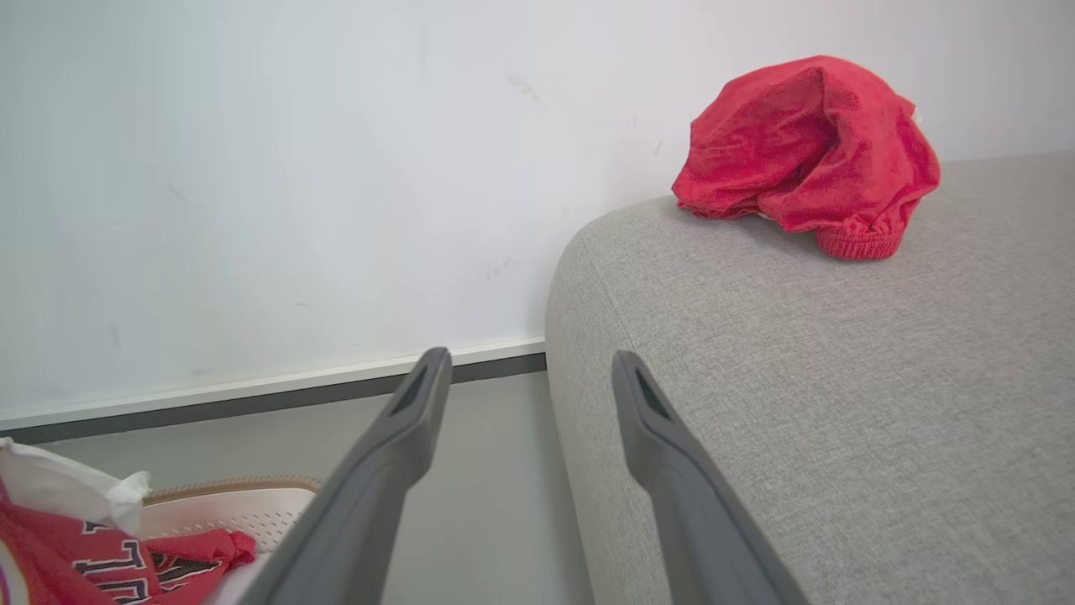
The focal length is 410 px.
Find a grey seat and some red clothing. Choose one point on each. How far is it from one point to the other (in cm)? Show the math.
Grey seat: pixel (867, 379), depth ≈ 18.8 cm
Red clothing: pixel (811, 156), depth ≈ 25.7 cm
Gap in the image plane ≈ 13.9 cm
Depth gap = 25.7 − 18.8 = 6.9 cm
Distance = √(gap in the image plane² + depth gap²) = √(13.9² + 6.9²) = 15.5 cm
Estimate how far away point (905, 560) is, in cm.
13.5
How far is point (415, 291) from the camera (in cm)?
59.2
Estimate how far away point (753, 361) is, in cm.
21.4
